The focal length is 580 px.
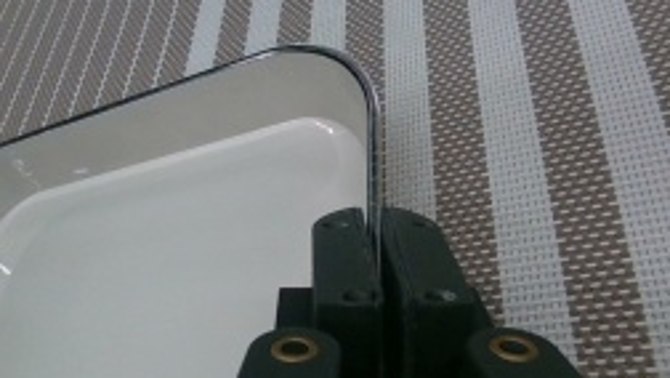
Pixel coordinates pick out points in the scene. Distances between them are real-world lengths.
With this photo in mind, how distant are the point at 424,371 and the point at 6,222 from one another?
16.4 cm

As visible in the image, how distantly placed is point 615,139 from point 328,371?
8.2 cm

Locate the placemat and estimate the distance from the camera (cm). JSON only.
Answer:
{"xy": [586, 131], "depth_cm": 11.9}

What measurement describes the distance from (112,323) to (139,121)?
58 millimetres

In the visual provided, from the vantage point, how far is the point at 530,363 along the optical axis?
65 mm

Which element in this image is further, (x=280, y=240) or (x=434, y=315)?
(x=280, y=240)

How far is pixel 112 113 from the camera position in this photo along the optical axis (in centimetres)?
16.2

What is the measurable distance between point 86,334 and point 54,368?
1.1 cm

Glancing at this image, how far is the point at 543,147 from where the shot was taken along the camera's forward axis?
0.395 ft

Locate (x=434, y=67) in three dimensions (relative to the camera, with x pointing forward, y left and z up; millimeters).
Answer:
(145, -24, 30)

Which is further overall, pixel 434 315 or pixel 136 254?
pixel 136 254

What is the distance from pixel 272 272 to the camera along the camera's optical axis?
0.385 feet

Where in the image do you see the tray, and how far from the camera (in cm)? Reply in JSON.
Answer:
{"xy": [144, 251], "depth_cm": 14.8}

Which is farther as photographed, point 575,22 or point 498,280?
point 575,22

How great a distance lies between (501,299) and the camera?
0.351 feet

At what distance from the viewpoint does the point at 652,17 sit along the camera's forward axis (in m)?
0.13

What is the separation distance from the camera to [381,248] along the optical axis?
9.0 centimetres

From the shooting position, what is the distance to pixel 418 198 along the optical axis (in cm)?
12.7

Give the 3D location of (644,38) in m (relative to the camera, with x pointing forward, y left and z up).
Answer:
(0.125, -0.065, 0.031)
